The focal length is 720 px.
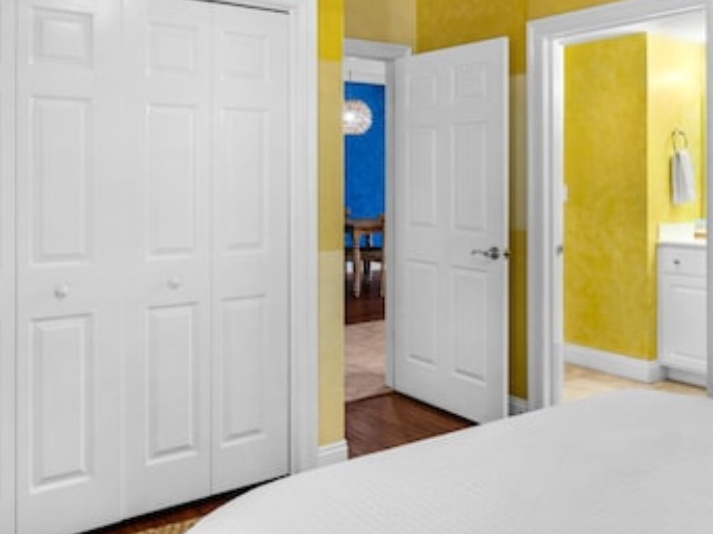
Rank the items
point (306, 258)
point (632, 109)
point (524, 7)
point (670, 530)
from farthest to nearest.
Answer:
point (632, 109)
point (524, 7)
point (306, 258)
point (670, 530)

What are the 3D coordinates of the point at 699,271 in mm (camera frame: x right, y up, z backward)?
(2017, -4, -4443)

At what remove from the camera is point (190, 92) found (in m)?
2.70

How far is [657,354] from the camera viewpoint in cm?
474

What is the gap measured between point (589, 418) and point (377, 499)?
792 millimetres

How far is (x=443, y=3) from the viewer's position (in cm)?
404

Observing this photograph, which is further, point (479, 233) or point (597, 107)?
point (597, 107)

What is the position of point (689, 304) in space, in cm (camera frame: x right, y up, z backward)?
(199, -20, -454)

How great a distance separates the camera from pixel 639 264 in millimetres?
4712

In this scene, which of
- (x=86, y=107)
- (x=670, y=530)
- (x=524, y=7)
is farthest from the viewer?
(x=524, y=7)

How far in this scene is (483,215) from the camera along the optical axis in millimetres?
3746

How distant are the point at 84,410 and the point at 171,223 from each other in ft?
2.43

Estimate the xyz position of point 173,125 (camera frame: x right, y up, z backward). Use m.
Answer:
(-0.70, 0.54, -2.67)

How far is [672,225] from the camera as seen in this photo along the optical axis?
476 centimetres

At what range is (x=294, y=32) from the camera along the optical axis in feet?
9.65

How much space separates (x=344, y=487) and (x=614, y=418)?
86cm

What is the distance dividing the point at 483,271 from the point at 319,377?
1094mm

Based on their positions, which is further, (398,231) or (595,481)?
(398,231)

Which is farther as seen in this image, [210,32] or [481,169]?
[481,169]

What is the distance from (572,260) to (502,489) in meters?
3.82

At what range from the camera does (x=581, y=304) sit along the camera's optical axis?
5125 mm

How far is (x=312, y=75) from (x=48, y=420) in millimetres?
1686

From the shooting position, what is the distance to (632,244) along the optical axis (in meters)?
4.74
